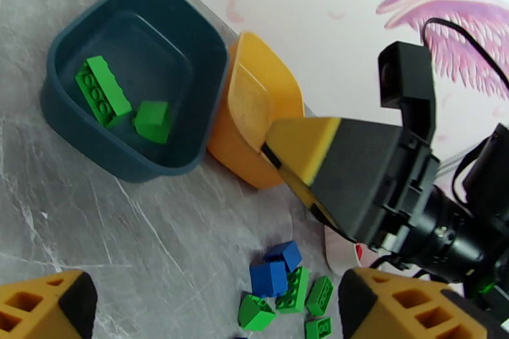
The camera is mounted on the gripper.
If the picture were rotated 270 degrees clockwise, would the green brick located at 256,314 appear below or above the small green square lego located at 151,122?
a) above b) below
a) above
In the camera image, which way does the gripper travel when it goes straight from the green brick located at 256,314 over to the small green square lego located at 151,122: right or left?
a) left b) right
a) left
